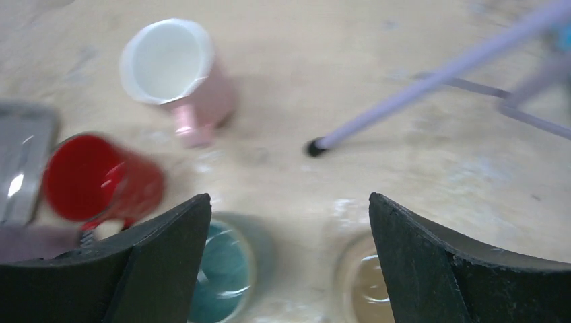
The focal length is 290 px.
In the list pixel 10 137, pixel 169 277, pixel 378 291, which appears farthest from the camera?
pixel 10 137

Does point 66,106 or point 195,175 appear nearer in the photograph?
point 195,175

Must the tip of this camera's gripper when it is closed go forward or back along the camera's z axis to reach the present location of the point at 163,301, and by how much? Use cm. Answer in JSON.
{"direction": "back", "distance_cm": 5.2}

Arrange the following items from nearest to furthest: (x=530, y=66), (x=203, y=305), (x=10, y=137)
(x=203, y=305) < (x=530, y=66) < (x=10, y=137)

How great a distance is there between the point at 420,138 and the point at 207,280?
0.282 meters

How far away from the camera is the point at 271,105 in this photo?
0.363 meters

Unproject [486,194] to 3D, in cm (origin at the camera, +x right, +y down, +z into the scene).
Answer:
(21.4, 3.2, 31.7)

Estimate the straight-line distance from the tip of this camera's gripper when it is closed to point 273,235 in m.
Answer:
0.192

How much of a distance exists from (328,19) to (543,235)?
1.149ft

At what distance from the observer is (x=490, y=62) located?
0.347 meters

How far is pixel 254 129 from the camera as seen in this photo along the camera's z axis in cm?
36.0

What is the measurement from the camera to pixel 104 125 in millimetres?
382

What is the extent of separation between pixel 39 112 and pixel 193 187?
0.823ft

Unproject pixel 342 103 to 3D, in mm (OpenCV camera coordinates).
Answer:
(62, -75, 355)

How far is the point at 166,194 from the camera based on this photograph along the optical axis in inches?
13.94

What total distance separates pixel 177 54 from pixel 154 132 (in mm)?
123

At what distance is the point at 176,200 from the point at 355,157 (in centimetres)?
22.0

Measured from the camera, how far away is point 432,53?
357 millimetres

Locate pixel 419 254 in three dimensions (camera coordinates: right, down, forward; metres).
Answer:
(0.041, 0.028, 0.092)

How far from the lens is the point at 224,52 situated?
386mm

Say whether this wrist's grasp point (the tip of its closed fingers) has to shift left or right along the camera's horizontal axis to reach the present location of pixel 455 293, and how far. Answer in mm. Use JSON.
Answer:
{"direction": "right", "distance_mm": 43}

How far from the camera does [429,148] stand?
1.095 ft

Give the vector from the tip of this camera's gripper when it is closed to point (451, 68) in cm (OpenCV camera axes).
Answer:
(11.1, -9.2, 4.9)

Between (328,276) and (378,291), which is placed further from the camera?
(328,276)

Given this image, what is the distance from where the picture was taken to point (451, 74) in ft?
0.650

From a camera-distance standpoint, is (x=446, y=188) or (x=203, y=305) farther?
(x=446, y=188)

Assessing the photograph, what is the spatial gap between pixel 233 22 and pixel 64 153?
25.7 cm
